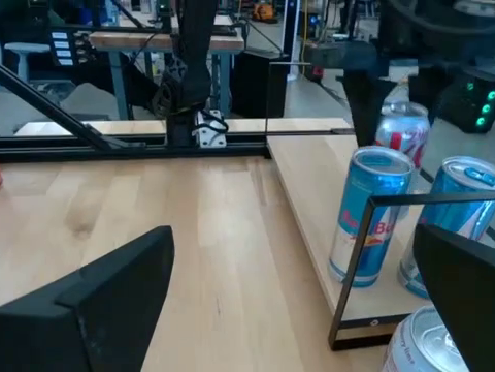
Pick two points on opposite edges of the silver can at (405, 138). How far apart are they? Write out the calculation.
Actual size ≈ 5.0 cm
Edge pixels: (376, 131), (425, 144)
Size in the image = √((425 - 376)² + (144 - 131)²) = 51 px
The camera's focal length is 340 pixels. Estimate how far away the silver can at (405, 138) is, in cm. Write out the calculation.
Depth = focal length × actual size / size in the image = 340 × 5.0 / 51 = 33.3 cm
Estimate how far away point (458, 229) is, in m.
0.28
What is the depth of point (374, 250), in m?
0.31
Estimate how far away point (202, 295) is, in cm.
37.7
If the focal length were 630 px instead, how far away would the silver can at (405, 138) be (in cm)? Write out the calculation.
Depth = focal length × actual size / size in the image = 630 × 5.0 / 51 = 61.8 cm
